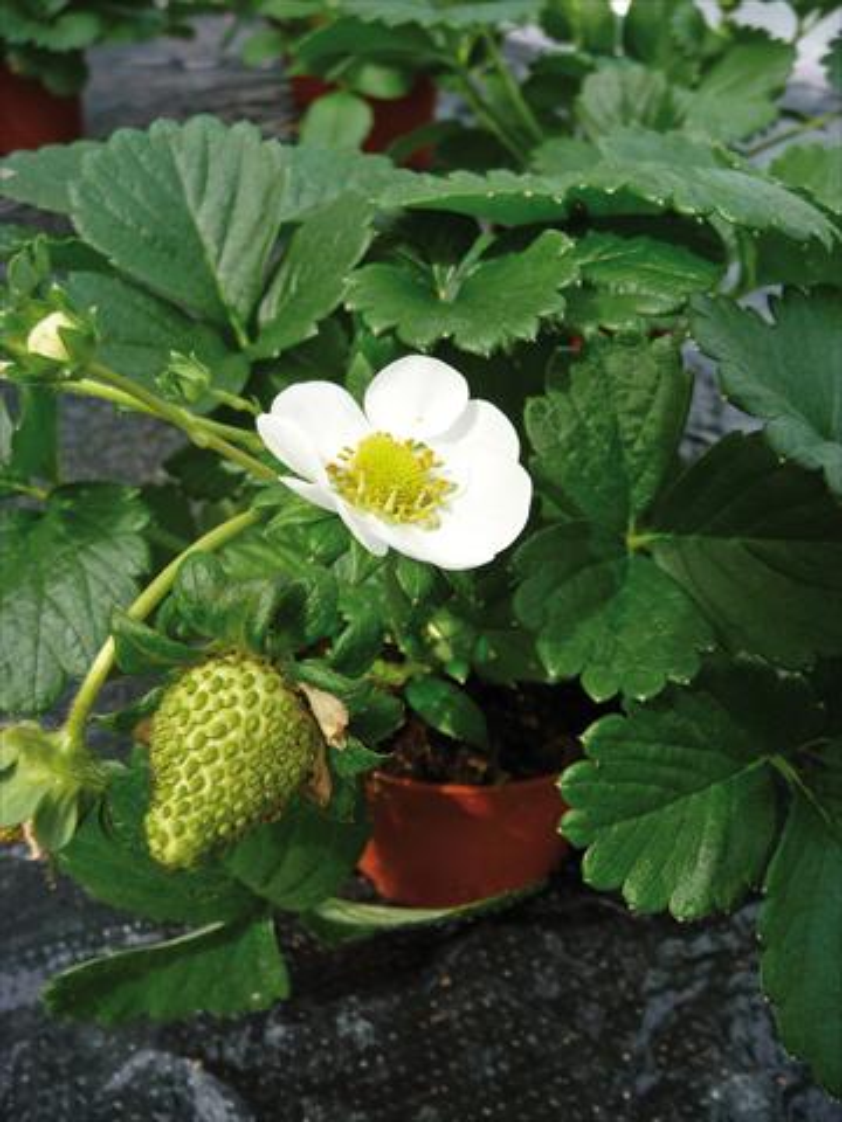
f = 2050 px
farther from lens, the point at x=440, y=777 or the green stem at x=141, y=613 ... point at x=440, y=777
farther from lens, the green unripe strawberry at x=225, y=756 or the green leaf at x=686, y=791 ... green leaf
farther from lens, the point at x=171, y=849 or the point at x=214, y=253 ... point at x=214, y=253
